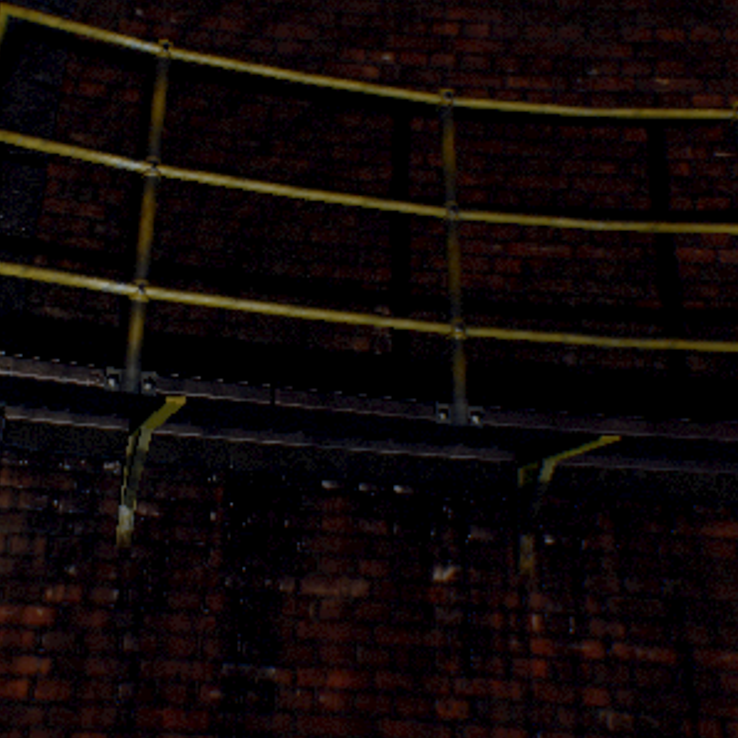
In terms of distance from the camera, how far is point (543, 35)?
14.4 feet

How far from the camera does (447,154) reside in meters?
3.16

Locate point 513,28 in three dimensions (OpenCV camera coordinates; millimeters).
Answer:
(783, -1898, 4360)

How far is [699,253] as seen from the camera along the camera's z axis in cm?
445

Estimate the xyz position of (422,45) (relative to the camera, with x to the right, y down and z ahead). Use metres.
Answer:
(0.29, -1.79, 4.26)

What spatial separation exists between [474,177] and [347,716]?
2.68 m

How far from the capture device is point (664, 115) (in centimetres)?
339

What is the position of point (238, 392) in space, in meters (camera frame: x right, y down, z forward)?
(-0.45, 0.06, 2.70)

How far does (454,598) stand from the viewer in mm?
4018

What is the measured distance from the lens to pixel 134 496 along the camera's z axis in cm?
350

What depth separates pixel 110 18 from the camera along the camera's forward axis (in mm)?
3665

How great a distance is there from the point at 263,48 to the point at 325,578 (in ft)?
8.77

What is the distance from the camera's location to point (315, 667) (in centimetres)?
379

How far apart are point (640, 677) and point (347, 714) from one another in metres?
1.31

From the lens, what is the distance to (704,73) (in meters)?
4.45
